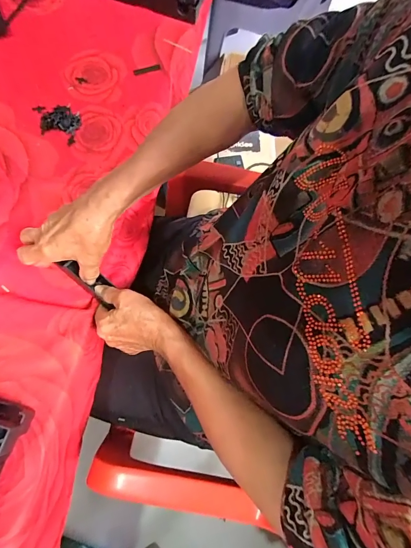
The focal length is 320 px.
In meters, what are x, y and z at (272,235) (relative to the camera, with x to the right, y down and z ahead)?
(0.053, -0.033, 0.265)

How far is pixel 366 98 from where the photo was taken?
0.726ft

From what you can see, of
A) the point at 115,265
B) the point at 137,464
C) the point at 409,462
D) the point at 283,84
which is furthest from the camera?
the point at 115,265

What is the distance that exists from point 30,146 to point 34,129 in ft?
0.10

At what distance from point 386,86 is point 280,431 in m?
0.28

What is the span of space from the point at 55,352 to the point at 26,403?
6.0 cm

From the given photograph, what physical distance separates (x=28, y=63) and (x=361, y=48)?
51.0 cm

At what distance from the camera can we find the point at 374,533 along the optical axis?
180mm

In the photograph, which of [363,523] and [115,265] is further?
[115,265]

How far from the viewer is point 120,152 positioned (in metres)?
0.47

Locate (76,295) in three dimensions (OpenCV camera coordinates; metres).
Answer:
(-0.167, 0.025, 0.397)

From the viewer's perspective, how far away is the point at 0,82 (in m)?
0.48

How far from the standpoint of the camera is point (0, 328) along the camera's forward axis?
363 millimetres

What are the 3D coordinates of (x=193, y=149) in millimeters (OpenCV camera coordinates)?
(-15, -131, 330)

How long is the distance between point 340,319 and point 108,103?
488mm

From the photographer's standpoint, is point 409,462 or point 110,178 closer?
point 409,462

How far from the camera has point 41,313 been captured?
37.1cm

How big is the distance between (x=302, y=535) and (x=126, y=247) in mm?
394

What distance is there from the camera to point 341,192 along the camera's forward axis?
21.9 centimetres

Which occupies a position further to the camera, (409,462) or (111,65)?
(111,65)

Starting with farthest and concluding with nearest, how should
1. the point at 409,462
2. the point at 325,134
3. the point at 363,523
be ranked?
the point at 325,134 → the point at 363,523 → the point at 409,462

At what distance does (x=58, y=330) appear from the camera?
14.47 inches

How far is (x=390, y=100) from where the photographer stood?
0.22 meters
